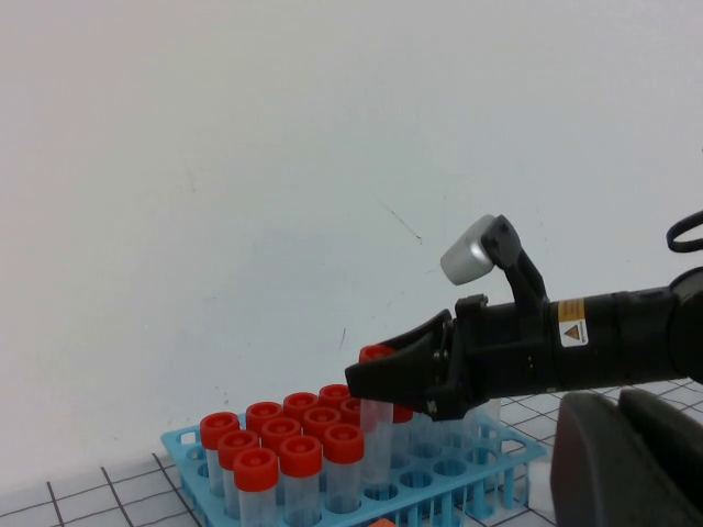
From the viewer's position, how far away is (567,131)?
94.6cm

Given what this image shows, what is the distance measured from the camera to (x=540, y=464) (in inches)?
23.53

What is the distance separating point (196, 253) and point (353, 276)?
19.9 cm

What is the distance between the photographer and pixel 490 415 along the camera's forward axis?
606mm

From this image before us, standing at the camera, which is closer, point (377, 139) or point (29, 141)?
point (29, 141)

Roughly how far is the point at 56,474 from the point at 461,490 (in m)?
0.396

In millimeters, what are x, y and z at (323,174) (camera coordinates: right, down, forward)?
(-35, -110, 759)

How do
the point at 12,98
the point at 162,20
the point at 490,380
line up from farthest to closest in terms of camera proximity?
1. the point at 162,20
2. the point at 12,98
3. the point at 490,380

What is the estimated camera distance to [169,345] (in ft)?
2.303

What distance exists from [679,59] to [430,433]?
2.596 feet

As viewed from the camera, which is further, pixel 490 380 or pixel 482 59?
pixel 482 59

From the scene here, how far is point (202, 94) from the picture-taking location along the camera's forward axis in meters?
0.669

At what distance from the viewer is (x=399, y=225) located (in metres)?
0.829

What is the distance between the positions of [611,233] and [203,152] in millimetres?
661

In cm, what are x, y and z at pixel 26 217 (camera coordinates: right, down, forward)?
(-29.5, -4.8, 60.8)

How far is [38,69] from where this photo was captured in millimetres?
591

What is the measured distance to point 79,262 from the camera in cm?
64.0

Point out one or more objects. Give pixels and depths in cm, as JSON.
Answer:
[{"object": "upright red-capped tube", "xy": [376, 434], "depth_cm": 50.5}, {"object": "rack", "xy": [516, 445], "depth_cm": 61.7}]
